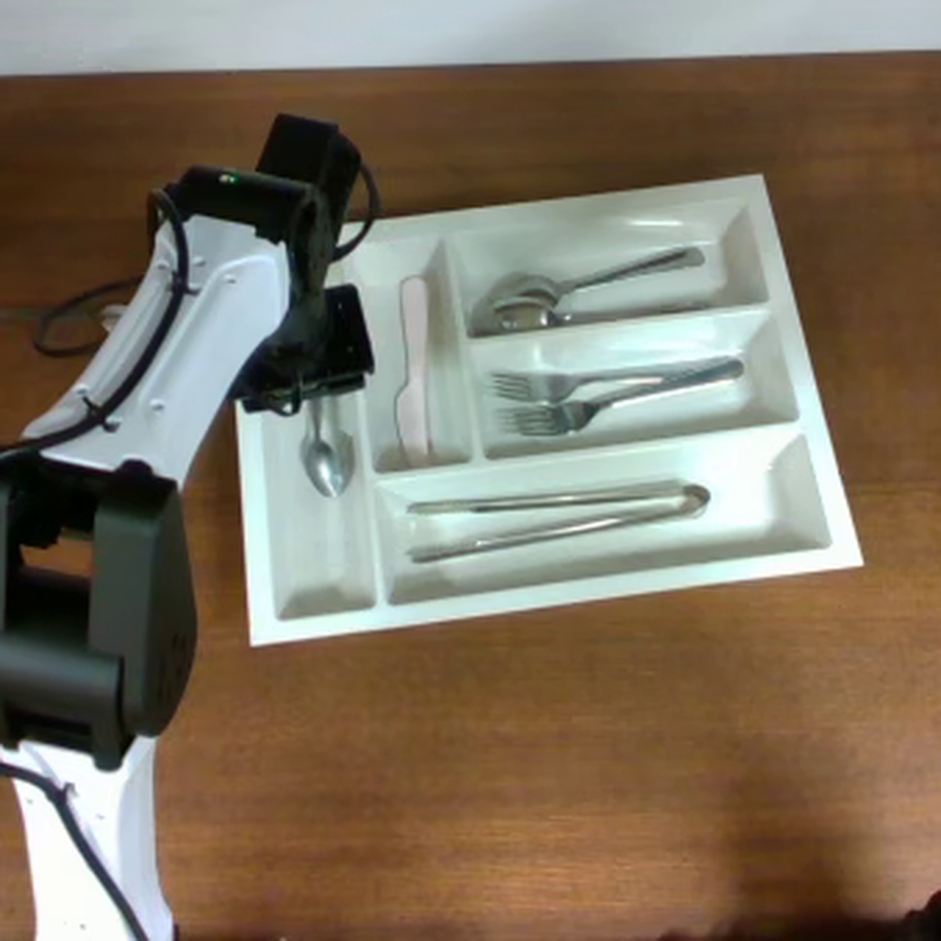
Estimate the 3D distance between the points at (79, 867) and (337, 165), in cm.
41.3
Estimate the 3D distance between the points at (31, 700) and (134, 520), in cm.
10.0
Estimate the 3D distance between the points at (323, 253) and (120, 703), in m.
0.278
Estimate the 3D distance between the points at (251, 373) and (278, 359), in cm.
4.3
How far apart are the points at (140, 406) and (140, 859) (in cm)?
24.4
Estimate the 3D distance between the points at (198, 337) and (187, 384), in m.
0.028
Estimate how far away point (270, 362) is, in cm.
79.3
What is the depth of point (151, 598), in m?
0.505
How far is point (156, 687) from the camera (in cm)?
53.2
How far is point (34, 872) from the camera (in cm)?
61.0
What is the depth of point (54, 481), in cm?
52.4
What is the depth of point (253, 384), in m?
0.820
